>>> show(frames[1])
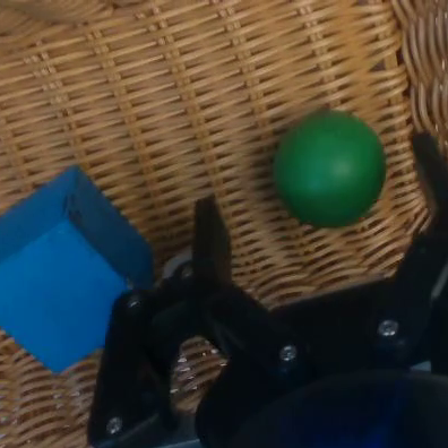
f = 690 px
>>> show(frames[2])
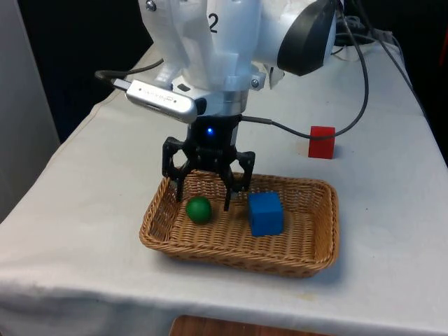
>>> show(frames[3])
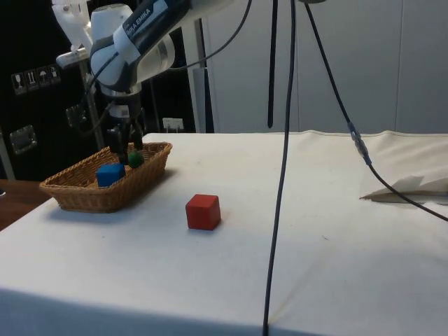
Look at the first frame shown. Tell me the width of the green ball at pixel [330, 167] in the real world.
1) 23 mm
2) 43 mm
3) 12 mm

2)

